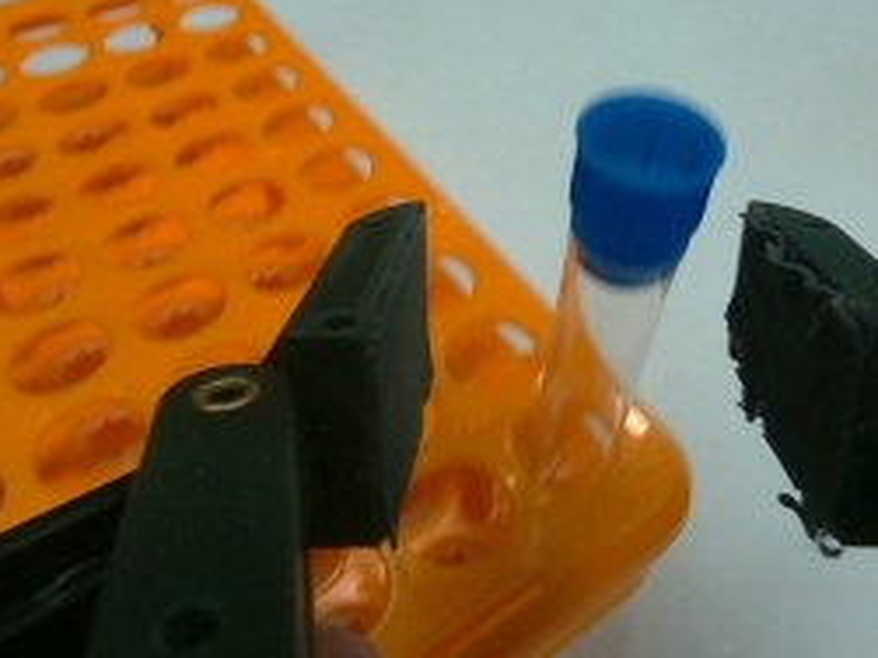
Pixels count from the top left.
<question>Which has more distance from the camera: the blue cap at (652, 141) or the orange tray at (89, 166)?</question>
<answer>the orange tray</answer>
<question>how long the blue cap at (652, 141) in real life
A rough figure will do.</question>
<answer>about 2 cm</answer>
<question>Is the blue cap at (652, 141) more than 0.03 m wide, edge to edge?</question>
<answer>no</answer>
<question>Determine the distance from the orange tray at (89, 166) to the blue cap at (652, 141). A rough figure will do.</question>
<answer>about 15 cm</answer>
